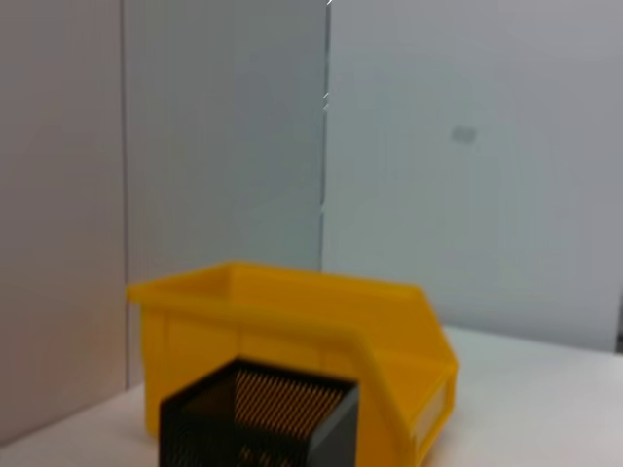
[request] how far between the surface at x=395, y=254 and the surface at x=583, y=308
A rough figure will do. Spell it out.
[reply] Two hundred forty-nine millimetres.
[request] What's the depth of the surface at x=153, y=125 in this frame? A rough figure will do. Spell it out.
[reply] Five hundred forty-two millimetres.
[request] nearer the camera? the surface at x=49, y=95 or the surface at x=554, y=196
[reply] The surface at x=49, y=95.
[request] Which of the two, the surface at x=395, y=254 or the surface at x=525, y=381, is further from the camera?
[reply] The surface at x=395, y=254.
